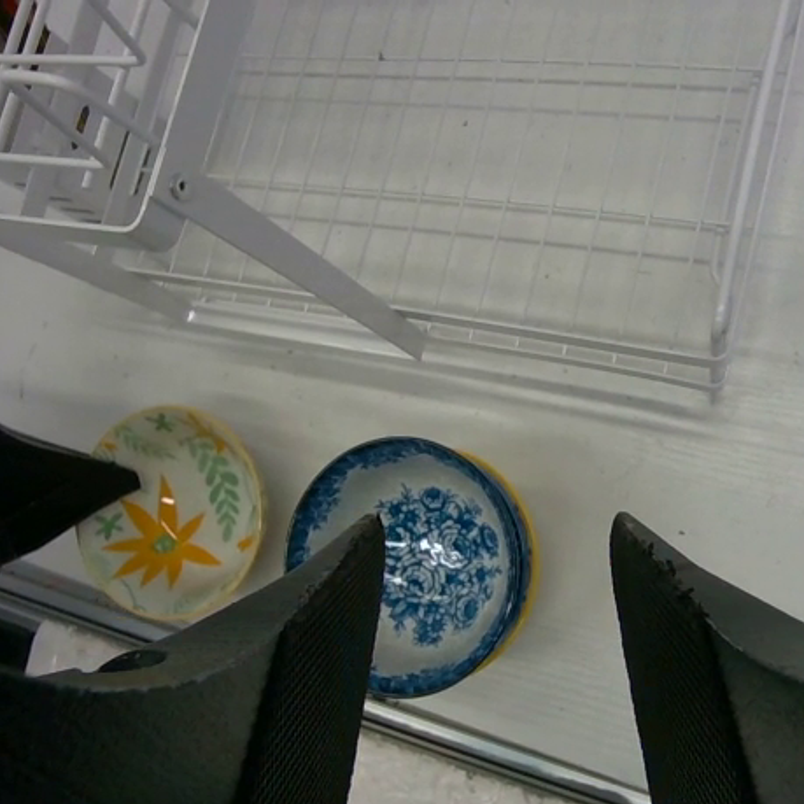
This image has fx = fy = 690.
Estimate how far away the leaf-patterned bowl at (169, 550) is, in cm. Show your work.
True span ≈ 12.2 cm
Edges: (151, 617), (195, 410)
Apparent span = sqrt((195 - 151)^2 + (617 - 410)^2) = 212 px
Depth = focal length * true span / apparent span = 690 * 12.2 / 212 = 39.7 cm
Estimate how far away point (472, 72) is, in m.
0.45
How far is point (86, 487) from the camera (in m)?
0.38
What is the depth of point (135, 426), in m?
0.41
